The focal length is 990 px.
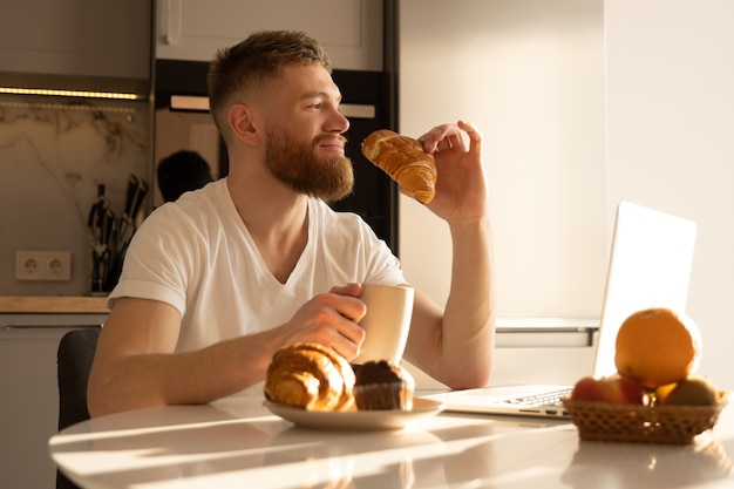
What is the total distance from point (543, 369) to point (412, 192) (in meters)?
1.71

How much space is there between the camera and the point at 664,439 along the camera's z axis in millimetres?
926

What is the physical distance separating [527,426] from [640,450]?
21 cm

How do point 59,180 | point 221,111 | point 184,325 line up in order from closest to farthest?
point 184,325 → point 221,111 → point 59,180

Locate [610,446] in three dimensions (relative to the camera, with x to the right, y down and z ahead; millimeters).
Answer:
(228, 189, 924)

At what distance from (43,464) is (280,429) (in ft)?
6.52

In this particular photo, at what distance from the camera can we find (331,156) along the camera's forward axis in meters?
1.86

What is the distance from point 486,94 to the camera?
315 cm

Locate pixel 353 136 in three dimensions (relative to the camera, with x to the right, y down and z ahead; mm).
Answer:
(-43, -340, 3109)

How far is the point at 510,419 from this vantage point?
3.78 ft

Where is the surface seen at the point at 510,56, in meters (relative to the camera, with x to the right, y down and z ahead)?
(0.47, -0.61, 3.20)

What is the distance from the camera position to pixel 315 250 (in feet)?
5.98

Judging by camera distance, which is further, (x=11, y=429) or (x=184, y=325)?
(x=11, y=429)

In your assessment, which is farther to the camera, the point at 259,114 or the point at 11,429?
the point at 11,429

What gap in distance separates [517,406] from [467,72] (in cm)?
209

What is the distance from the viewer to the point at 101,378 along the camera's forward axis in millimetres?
1351

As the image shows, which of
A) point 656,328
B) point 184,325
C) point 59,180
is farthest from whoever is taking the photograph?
point 59,180

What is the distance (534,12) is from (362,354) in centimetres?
235

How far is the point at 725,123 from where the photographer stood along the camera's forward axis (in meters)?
3.76

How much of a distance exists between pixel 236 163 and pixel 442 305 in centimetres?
122

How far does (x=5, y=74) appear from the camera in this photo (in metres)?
3.24

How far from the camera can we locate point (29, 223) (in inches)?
137

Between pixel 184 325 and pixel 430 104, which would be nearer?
pixel 184 325
